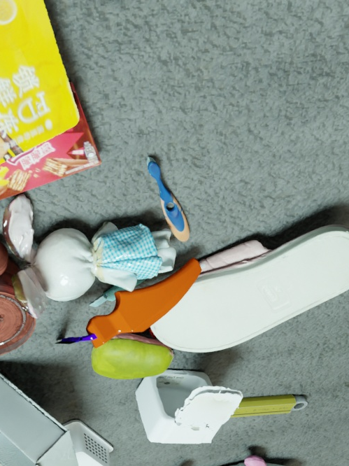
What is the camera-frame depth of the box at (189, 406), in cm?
89.6
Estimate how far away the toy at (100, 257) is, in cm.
70.5
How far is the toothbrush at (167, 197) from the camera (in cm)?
70.6
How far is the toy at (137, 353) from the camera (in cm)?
85.5
